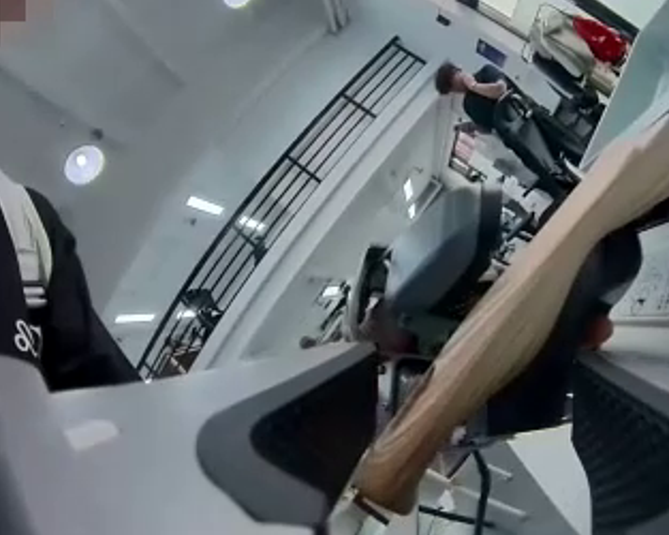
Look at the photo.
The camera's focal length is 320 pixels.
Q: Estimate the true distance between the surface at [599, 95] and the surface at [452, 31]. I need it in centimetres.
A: Around 238.4cm
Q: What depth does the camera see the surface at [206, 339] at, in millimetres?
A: Around 5411mm
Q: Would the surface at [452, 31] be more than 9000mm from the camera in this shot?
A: Nope
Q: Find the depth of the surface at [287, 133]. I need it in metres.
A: Around 5.462m
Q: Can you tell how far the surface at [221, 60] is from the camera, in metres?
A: Around 5.413m
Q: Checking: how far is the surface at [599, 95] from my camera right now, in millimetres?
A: Around 2343mm
